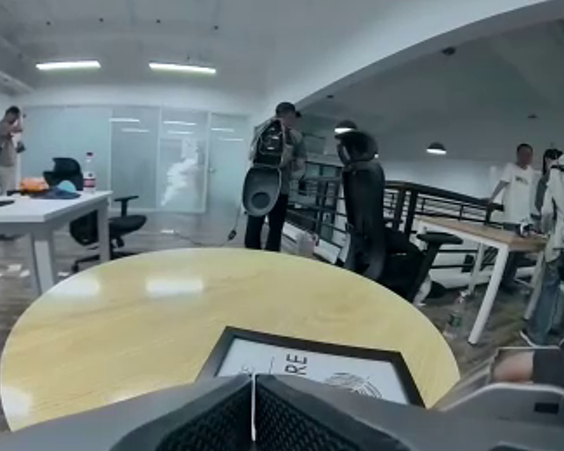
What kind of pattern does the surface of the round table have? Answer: A light wood grain
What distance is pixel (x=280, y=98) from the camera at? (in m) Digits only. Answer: 4.62
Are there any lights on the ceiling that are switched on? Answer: Yes, there are.
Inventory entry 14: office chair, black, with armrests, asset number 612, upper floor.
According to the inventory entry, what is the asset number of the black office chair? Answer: The asset number of the black office chair is 612.
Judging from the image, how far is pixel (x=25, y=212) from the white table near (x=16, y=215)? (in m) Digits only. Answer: 0.06
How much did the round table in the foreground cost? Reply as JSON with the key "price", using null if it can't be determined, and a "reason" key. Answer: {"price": null, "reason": "The photo doesn't show what the table cost."}
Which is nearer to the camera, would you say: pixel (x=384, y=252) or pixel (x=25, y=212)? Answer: pixel (x=25, y=212)
